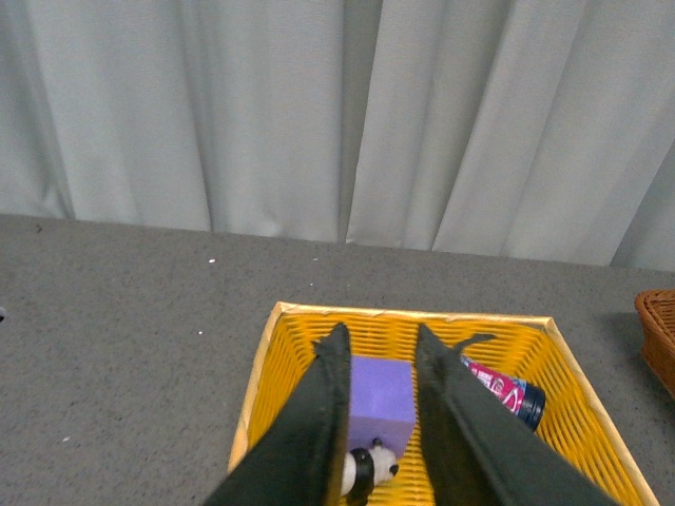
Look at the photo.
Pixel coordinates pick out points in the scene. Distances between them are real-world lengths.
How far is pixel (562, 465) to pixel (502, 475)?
0.009 metres

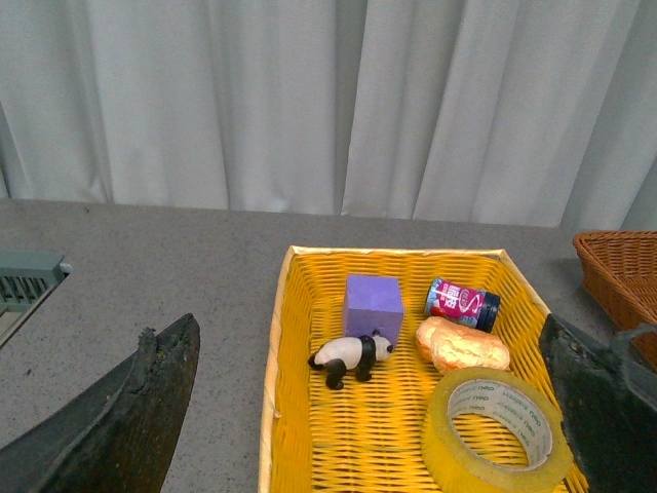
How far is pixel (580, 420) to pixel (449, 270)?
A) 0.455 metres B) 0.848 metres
A) 0.455 metres

